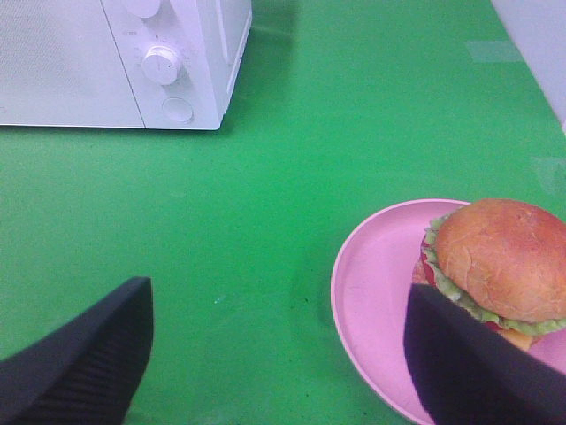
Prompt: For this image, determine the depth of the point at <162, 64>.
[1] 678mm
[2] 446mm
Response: [2] 446mm

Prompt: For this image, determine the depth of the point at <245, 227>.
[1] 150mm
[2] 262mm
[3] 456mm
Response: [3] 456mm

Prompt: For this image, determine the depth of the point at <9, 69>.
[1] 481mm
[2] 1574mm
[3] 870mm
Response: [1] 481mm

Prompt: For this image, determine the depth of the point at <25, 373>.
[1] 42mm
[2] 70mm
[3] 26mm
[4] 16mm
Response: [2] 70mm

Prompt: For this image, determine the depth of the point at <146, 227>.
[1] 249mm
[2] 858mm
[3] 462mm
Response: [3] 462mm

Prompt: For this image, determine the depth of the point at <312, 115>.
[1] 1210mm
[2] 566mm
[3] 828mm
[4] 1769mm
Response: [2] 566mm

